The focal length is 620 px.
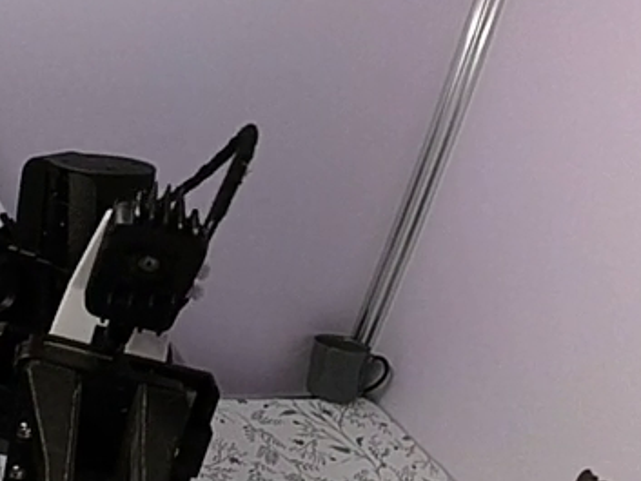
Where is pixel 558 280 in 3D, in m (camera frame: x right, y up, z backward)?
(0.298, -0.052, -0.740)

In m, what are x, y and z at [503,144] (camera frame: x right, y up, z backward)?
(0.258, 0.134, -0.838)

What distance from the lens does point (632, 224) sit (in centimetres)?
66.2

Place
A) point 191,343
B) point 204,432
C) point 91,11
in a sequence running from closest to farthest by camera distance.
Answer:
1. point 204,432
2. point 91,11
3. point 191,343

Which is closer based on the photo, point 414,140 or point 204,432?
point 204,432

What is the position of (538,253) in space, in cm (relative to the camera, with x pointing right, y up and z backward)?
(28.2, -1.8, -77.1)

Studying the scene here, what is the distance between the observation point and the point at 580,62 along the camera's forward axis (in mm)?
740

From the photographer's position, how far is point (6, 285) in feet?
1.02

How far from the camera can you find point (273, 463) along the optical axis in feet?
2.43

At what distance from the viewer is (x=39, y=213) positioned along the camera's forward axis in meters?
0.30

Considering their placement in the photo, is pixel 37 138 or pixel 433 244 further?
pixel 433 244

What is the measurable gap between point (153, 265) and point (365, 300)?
2.671ft

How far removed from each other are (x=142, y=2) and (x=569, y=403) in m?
0.69

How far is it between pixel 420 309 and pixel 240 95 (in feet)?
1.38

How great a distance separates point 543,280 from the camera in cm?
75.7

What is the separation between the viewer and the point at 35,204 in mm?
298

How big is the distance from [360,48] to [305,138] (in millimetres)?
146

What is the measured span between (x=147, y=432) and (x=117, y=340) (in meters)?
0.04

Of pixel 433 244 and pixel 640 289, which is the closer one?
pixel 640 289

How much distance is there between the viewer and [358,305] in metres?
1.01

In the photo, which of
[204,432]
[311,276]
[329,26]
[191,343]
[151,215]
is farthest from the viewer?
[311,276]

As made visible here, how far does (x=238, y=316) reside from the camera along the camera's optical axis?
0.90 m

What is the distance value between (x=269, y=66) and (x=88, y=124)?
0.789ft
